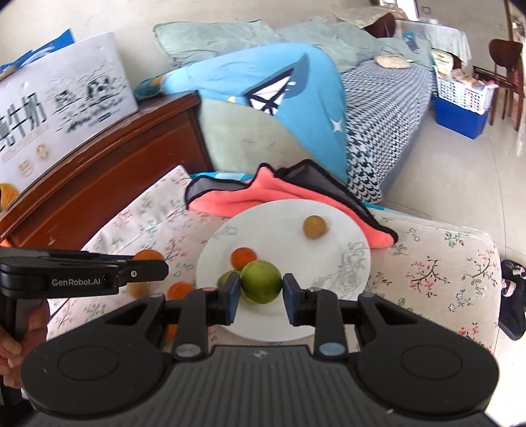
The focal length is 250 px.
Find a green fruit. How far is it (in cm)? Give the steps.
Position in the image: (260, 276)
Edges: (259, 260), (263, 304)
Apparent span = sqrt((263 - 259)^2 + (304 - 260)^2) = 44 px
True span: about 2.6 cm
Depth = focal length * true span / apparent span = 250 * 2.6 / 44 = 14.8 cm
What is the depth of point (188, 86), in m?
0.456
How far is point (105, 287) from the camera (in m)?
0.129
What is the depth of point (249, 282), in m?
0.138
